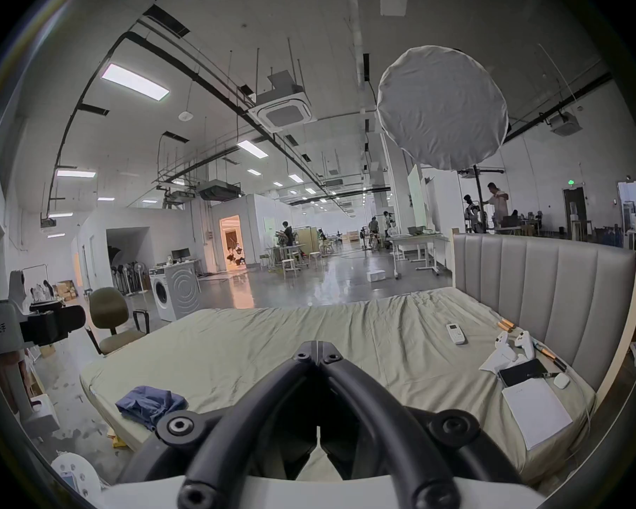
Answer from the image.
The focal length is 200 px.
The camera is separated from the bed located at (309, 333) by 89 centimetres.
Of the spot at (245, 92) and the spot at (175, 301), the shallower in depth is the spot at (175, 301).
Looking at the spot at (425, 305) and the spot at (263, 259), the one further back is the spot at (263, 259).
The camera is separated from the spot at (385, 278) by 356 centimetres.
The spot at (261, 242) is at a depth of 738 centimetres.
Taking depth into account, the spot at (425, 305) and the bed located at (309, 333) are 64 centimetres apart.
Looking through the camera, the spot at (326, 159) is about 821 centimetres away.
